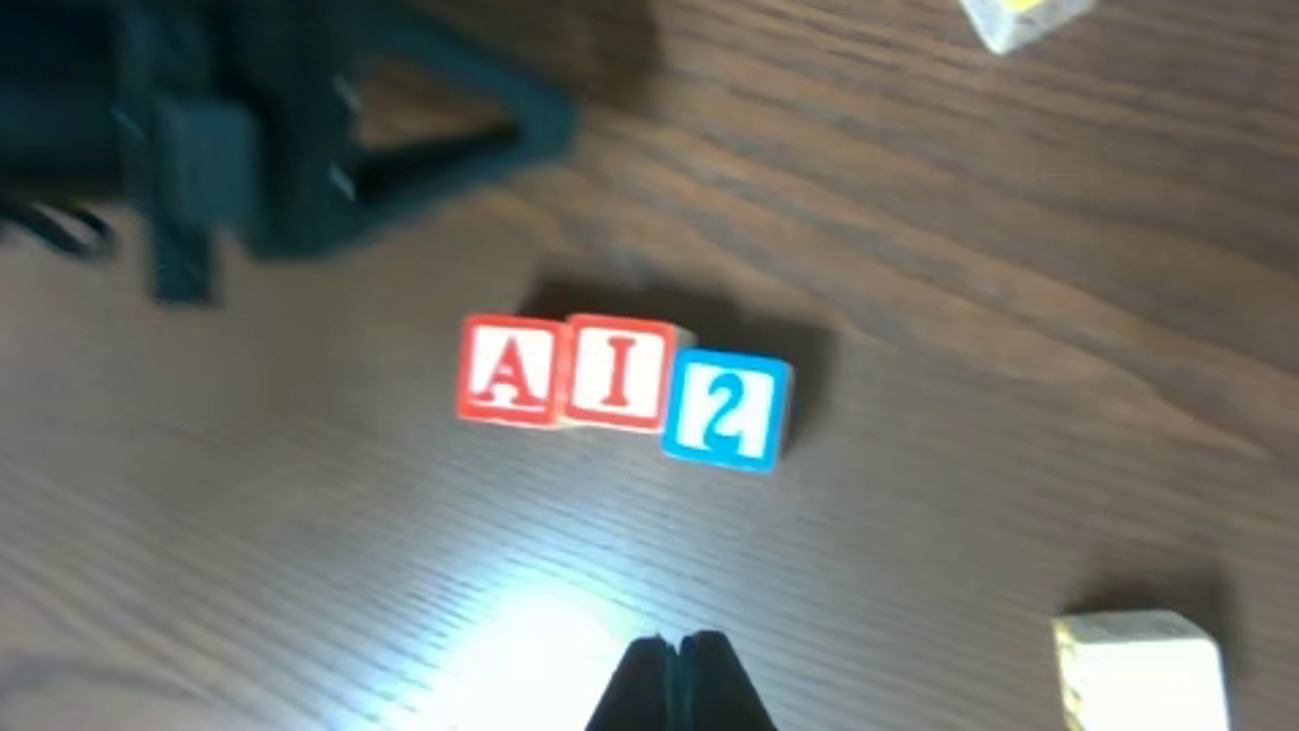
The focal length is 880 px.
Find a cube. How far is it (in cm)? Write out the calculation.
Location: (732, 396)
Opposite edges: (669, 400), (786, 418)
Apparent span = √((786 - 669)² + (418 - 400)²) = 118 px
Real span ≈ 3.2 cm
Distance from the camera = focal length · real span / apparent span = 880 · 3.2 / 118 = 23.9 cm
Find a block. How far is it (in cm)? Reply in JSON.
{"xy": [1140, 659], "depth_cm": 21.0}
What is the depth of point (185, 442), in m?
0.30
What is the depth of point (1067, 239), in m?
0.24
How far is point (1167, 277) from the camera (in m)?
0.24
